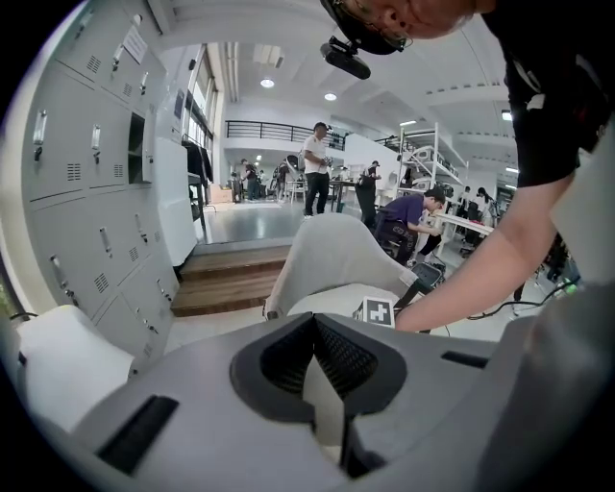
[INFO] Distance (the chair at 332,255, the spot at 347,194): 20.4 feet
